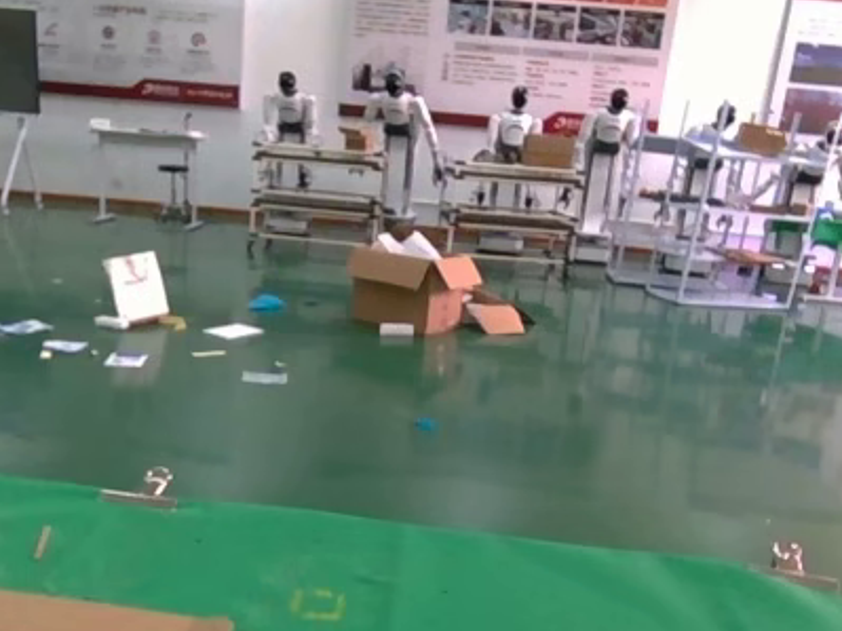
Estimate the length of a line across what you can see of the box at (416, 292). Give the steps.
Actual span ≈ 52.8 cm
Endpoints: (353, 287), (462, 297)
Apparent span = √((462 - 353)² + (297 - 287)²) = 109 px
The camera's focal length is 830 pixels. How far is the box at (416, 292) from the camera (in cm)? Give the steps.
Distance from the camera = focal length · actual span / apparent span = 830 · 52.8 / 109 = 402.1 cm
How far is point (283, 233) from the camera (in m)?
4.955
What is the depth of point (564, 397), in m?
3.087
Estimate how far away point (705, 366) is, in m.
3.512
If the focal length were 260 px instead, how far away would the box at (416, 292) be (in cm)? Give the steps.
Distance from the camera = focal length · actual span / apparent span = 260 · 52.8 / 109 = 125.9 cm
